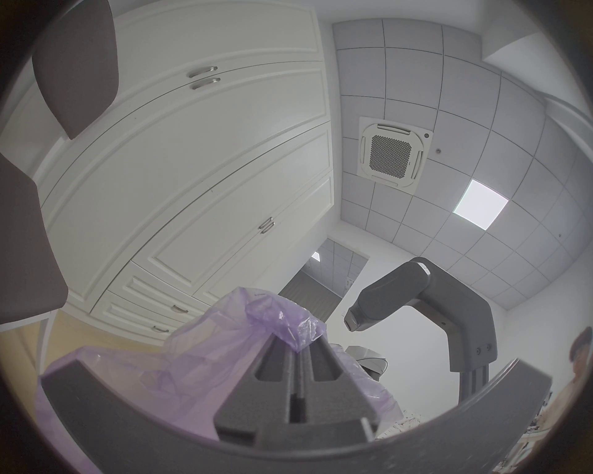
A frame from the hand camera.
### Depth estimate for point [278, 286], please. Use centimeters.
about 265.3 cm

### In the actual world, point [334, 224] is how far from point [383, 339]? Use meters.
about 2.250 m

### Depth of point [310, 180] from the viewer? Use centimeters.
about 108.4 cm

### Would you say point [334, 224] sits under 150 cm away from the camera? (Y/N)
N

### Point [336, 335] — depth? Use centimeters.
about 210.0 cm

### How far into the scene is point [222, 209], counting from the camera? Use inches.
about 27.4 in

